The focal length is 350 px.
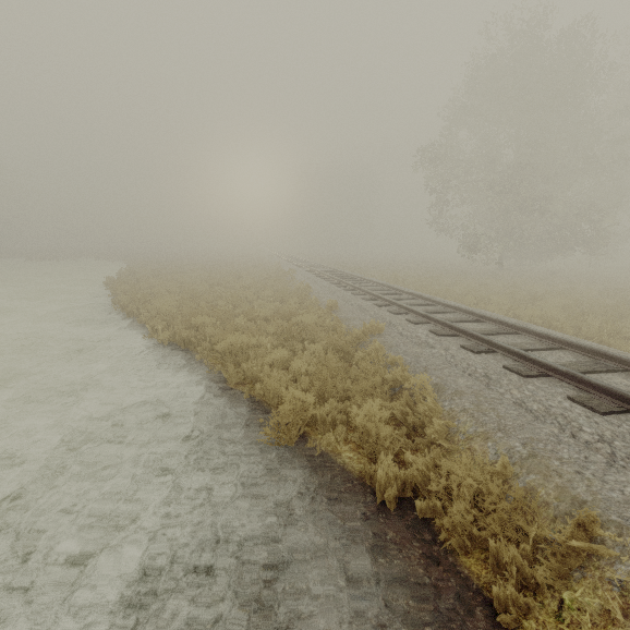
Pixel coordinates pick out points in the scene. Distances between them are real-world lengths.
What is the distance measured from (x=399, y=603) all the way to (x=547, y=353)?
5.86 metres

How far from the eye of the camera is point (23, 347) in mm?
9518

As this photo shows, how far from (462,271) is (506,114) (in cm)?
1124

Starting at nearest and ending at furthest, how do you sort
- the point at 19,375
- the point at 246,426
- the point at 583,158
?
the point at 246,426
the point at 19,375
the point at 583,158

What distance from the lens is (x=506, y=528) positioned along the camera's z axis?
2.96 m

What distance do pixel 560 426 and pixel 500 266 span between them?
28.3 metres

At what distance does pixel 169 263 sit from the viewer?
31694mm

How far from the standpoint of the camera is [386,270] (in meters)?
28.9

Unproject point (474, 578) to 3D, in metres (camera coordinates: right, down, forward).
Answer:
(1.36, 2.24, 2.97)

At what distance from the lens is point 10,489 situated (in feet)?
13.6

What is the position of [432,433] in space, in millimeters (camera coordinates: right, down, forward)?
(1507, 1528, 4511)

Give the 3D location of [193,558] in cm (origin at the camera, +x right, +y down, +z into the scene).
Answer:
(-114, 229, 322)

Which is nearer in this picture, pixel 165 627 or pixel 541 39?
pixel 165 627

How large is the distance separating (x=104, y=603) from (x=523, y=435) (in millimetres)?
4569

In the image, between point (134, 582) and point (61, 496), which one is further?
point (61, 496)

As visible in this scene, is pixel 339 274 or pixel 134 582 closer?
pixel 134 582

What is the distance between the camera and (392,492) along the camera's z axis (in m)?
3.62

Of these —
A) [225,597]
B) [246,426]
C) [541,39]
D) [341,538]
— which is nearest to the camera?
[225,597]

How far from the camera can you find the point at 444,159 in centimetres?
2583

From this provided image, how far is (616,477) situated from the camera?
3479 millimetres

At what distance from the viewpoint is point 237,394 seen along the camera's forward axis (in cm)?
641

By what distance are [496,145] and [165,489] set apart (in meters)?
31.9
